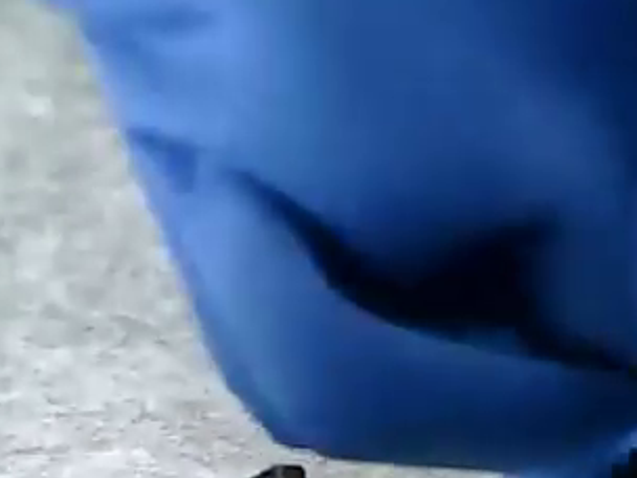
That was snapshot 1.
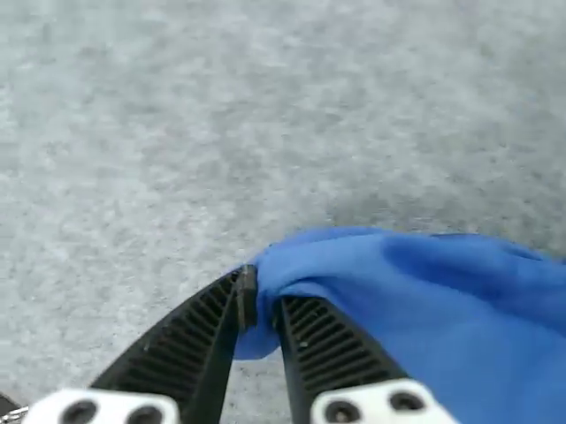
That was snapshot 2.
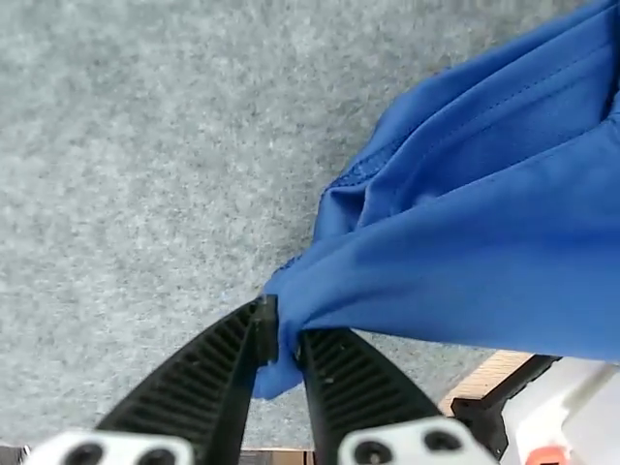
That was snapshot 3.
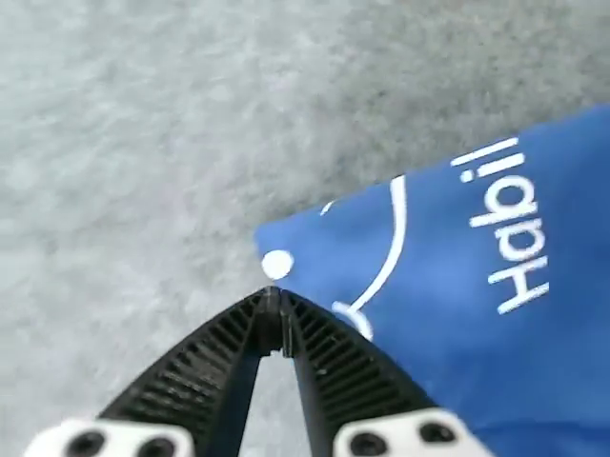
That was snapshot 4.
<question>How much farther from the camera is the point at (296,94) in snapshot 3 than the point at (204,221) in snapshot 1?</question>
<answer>6.0cm</answer>
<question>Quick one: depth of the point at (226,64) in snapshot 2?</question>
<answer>16.0cm</answer>
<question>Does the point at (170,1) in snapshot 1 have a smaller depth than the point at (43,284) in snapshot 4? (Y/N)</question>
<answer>Y</answer>
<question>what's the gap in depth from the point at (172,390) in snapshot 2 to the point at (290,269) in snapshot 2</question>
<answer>4.2cm</answer>
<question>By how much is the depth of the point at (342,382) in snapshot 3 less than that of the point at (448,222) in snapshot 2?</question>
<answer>7.2cm</answer>
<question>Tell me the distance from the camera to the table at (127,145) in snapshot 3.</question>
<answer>15.5cm</answer>
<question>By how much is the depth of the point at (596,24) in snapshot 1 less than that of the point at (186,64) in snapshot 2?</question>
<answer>8.8cm</answer>
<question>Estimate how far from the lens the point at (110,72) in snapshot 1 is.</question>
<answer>8.2cm</answer>
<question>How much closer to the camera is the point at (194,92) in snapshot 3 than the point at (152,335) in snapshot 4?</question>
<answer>4.3cm</answer>
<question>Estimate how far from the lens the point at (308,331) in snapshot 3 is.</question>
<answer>11.6cm</answer>
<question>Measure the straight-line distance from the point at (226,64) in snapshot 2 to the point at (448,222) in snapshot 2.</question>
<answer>11.1cm</answer>
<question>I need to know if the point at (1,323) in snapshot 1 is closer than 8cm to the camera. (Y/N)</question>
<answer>N</answer>
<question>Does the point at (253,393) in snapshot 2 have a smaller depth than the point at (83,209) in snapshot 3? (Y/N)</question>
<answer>N</answer>
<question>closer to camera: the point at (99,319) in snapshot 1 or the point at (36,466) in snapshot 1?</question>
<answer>the point at (99,319) in snapshot 1</answer>
